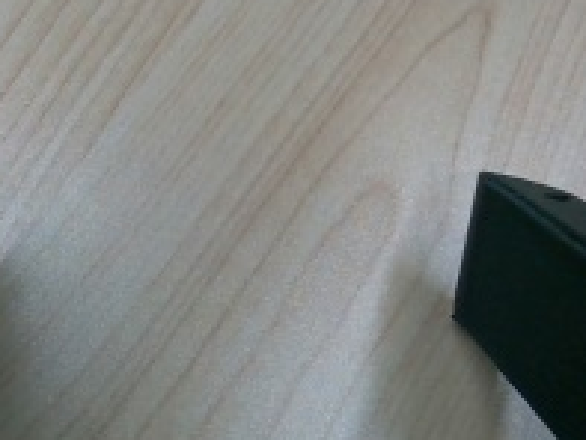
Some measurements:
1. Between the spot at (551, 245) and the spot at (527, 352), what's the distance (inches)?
0.6 inches
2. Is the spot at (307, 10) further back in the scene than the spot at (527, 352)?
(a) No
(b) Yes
b
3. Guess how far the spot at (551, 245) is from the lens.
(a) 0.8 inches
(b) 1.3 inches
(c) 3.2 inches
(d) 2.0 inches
c
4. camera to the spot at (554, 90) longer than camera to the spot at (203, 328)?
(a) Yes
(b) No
a
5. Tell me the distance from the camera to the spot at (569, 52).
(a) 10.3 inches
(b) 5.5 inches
b
